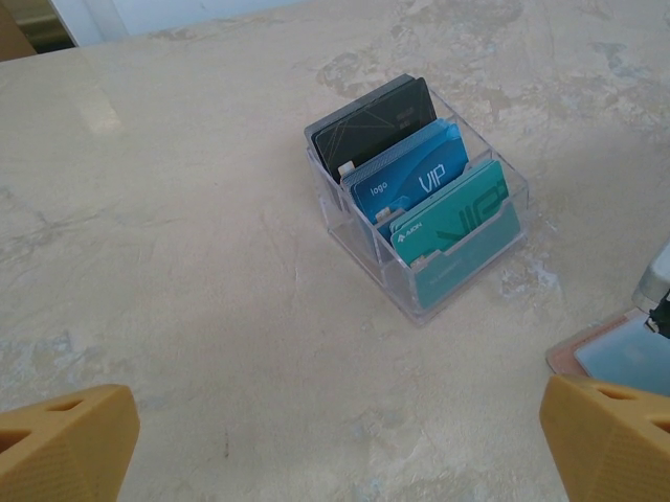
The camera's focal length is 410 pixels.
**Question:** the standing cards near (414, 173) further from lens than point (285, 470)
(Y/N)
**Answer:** Y.

